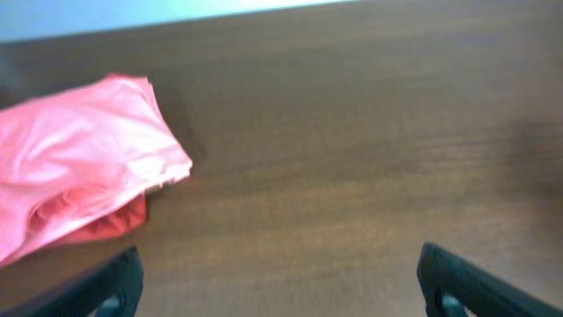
On which side, left or right, of the fingers is the pink fabric at 91,149?
=> left
What's the depth to the pink fabric at 91,149 in m?
=> 0.305 m
